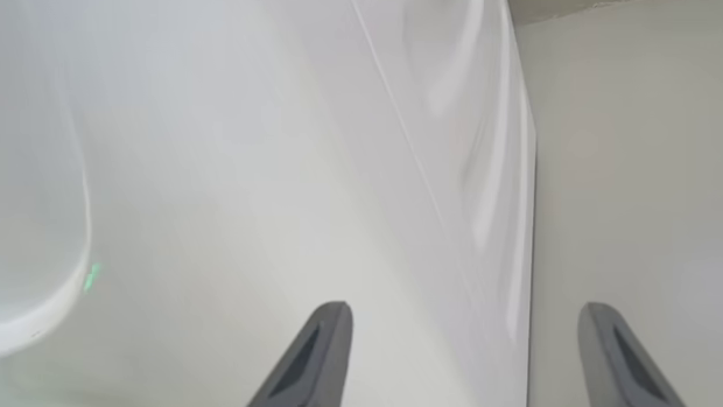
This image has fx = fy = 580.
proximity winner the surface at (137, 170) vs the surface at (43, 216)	the surface at (137, 170)
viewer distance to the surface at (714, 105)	54 centimetres
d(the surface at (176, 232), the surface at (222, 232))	2 centimetres
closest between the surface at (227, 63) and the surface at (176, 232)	the surface at (227, 63)
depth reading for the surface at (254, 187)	20 centimetres
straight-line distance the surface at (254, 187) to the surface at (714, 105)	54 centimetres
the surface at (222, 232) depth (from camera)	22 centimetres
